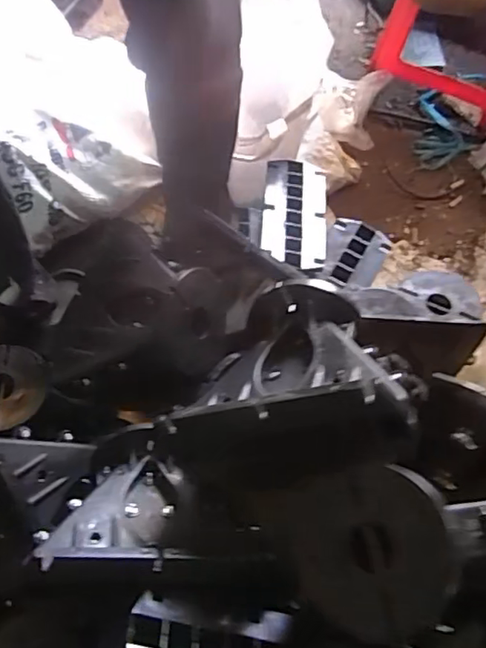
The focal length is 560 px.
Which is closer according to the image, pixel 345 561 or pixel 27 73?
pixel 345 561

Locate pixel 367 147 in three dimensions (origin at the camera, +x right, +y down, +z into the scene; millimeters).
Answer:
(227, -318, 1077)

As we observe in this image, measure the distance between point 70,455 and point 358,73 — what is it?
102.2 centimetres

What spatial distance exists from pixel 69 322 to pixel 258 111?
50.1 centimetres

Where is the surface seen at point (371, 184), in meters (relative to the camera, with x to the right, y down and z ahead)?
(0.230, -0.247, 1.055)

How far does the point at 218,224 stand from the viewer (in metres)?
0.718

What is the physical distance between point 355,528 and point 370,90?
0.917 metres

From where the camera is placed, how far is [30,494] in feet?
1.767

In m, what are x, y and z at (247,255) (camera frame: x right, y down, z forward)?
(0.005, -0.083, 0.719)

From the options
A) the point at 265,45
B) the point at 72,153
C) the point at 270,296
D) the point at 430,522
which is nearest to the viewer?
the point at 430,522

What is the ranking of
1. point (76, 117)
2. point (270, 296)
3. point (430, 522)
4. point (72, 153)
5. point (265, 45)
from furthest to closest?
1. point (76, 117)
2. point (265, 45)
3. point (72, 153)
4. point (270, 296)
5. point (430, 522)

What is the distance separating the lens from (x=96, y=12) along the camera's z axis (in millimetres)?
1218

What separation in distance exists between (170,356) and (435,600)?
0.333 meters

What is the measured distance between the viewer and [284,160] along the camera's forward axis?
893mm

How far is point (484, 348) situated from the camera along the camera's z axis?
2.304 ft

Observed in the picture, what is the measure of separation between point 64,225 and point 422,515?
724mm

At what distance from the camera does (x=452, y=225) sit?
1.038m

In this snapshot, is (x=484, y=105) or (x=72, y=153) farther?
(x=484, y=105)

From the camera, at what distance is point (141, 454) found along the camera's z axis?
56.2 centimetres

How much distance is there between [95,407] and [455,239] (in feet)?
2.256

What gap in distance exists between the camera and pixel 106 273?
64.8cm

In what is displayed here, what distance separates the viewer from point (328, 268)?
78.1 centimetres

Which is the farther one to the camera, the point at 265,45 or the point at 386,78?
the point at 386,78
